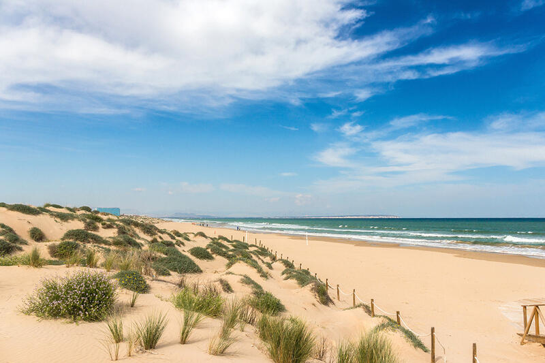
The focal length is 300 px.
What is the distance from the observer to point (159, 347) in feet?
17.1

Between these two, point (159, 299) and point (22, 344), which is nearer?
point (22, 344)

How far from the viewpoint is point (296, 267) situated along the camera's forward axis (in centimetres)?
2231

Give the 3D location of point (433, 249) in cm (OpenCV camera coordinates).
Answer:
(1930, 816, 3569)

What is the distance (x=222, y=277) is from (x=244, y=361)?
24.3ft

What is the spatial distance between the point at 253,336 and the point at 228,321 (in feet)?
2.42

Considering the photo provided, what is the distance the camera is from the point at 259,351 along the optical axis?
5.84m

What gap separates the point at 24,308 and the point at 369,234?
2394 inches

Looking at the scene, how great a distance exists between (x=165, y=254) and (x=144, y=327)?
1283 centimetres

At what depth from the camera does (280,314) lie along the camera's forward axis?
9.41 metres

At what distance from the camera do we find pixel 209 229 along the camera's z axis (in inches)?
2403

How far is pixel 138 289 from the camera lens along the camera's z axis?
27.4ft

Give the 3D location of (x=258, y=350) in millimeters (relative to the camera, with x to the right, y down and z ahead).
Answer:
(-276, 3345, 5898)

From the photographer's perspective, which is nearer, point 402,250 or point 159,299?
point 159,299

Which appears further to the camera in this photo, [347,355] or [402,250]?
[402,250]

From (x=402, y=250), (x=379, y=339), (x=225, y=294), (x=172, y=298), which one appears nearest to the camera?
(x=379, y=339)

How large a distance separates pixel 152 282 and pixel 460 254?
32.5 meters

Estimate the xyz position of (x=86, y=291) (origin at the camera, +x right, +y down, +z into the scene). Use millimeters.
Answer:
(-3972, 2353, 6352)

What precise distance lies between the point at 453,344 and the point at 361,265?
14.7m

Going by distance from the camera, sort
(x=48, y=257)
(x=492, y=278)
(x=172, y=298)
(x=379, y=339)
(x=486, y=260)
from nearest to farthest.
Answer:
(x=379, y=339), (x=172, y=298), (x=48, y=257), (x=492, y=278), (x=486, y=260)

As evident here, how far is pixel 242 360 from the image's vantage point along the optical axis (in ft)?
17.0

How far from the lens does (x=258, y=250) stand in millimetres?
26969

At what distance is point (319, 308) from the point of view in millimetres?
12164
